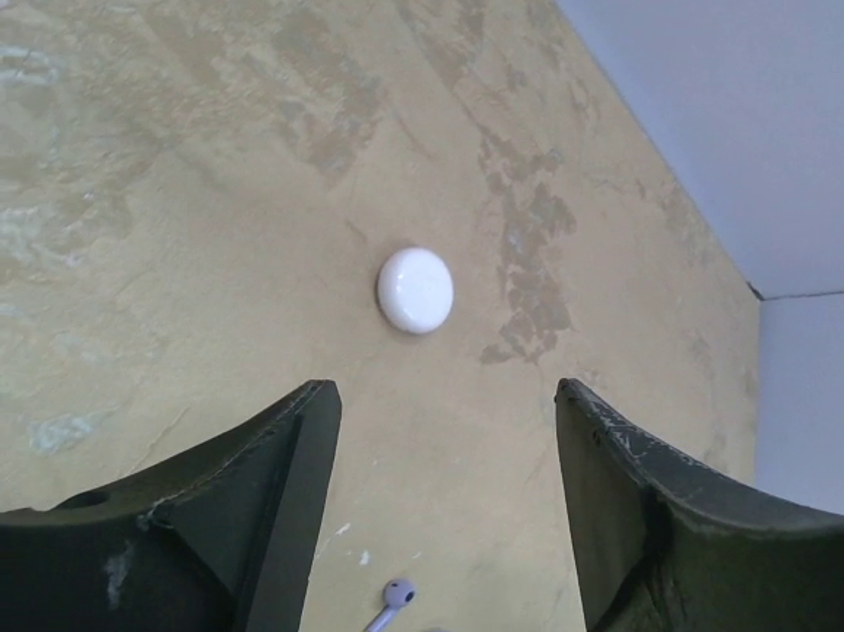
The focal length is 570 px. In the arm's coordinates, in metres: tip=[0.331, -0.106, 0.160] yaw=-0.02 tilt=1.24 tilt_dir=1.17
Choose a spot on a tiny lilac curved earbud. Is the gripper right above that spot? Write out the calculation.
Tiny lilac curved earbud: pixel (400, 590)
Spot straight below the gripper: (201, 406)
Error right in the picture ≈ 0.112 m
Error up in the picture ≈ -0.092 m
Picture right, in the arm's axes = (cos(yaw), sin(yaw)) = (cos(-0.02), sin(-0.02)) = (1.000, -0.020)
Picture up, in the arm's axes = (-sin(yaw), cos(yaw)) = (0.020, 1.000)
Move = error right × picture right + error up × picture up = 0.112 × (1.000, -0.020) + (-0.092) × (0.020, 1.000) = (0.110, -0.094) m
Goal = tip + move = (0.331, -0.106) + (0.110, -0.094) = (0.441, -0.200) m
Length of the move = √(0.110² + (-0.094)²) = 0.145 m
Lined up (within 0.02 m)? 0.145 ≥ 0.02, so no
